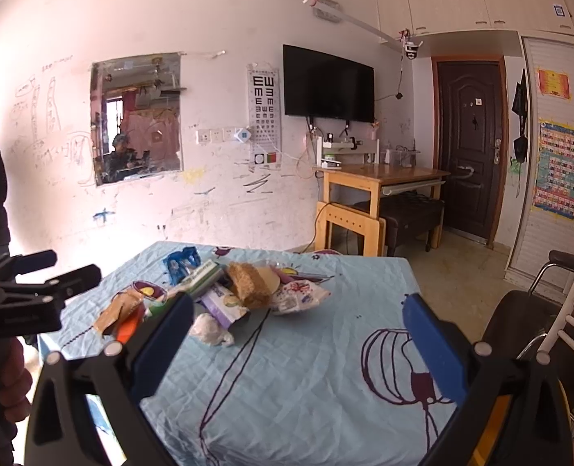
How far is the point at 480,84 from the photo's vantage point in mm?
1669

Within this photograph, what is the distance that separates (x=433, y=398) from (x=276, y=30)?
81.10 inches

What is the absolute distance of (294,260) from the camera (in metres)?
0.488

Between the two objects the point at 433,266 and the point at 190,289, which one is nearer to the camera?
the point at 190,289

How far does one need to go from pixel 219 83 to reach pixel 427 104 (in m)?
2.264

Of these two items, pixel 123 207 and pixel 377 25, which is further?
pixel 377 25

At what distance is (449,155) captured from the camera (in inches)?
89.98

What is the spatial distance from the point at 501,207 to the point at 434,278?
1.196 meters

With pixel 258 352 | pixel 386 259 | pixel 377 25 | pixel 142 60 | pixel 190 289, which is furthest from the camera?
pixel 377 25

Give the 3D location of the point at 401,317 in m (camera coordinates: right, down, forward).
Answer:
(0.157, 0.118, 0.312)

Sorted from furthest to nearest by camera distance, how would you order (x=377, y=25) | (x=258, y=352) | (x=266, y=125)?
(x=377, y=25), (x=266, y=125), (x=258, y=352)

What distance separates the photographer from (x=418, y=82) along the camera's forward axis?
2252 millimetres

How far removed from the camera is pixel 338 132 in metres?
1.968

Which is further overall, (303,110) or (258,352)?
(303,110)

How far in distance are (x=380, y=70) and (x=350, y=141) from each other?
0.916 meters

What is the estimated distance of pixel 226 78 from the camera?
1.390 meters

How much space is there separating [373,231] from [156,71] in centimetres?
172.6

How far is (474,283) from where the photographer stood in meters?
1.526

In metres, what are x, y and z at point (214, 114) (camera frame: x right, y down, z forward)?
(-0.470, -0.747, 1.439)

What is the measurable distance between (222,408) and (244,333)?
0.374ft

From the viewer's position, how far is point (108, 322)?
0.253m

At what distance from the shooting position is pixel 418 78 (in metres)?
2.230

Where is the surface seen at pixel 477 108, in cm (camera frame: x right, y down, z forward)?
(195.9, -128.9, 182.4)
